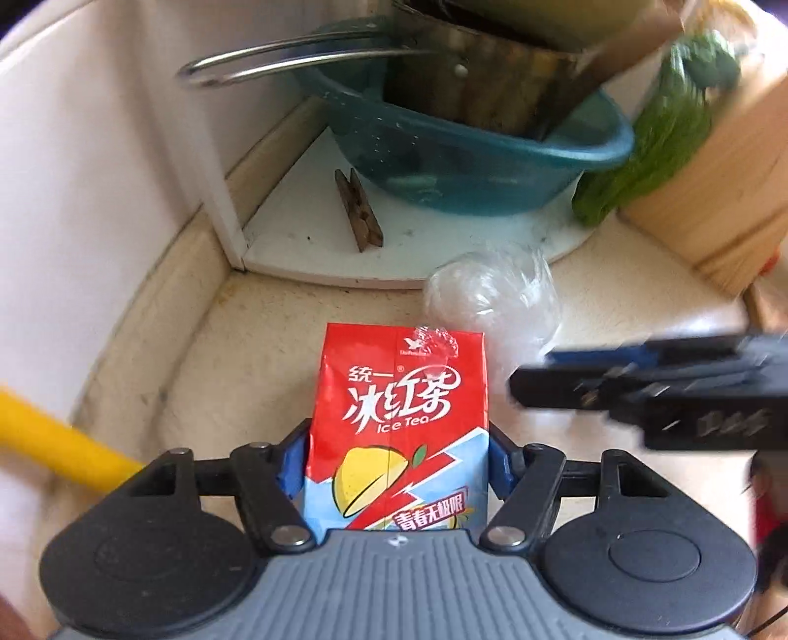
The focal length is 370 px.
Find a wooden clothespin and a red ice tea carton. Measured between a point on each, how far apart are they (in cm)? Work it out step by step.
Wooden clothespin: pixel (360, 209), depth ≈ 20.2 cm
Red ice tea carton: pixel (402, 424), depth ≈ 11.5 cm
Offset in the image plane ≈ 10.4 cm
Depth offset = 20.2 - 11.5 = 8.7 cm
Total distance = √(offset in the image plane² + depth offset²) = √(10.4² + 8.7²) = 13.6 cm
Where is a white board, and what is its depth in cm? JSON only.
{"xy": [306, 237], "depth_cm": 19.7}
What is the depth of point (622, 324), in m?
0.202
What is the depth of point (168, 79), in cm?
10.1
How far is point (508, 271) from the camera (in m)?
0.174
